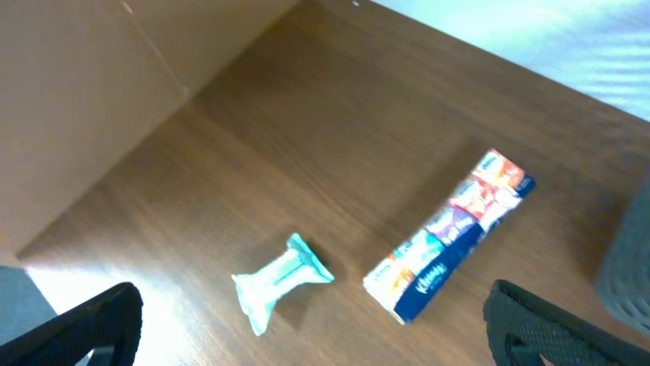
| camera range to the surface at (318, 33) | 68.2 centimetres |
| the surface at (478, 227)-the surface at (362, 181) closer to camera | the surface at (478, 227) |
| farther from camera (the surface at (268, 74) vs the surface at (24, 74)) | the surface at (268, 74) |
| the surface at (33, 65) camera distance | 41.9 centimetres |
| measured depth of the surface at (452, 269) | 41.4 centimetres |
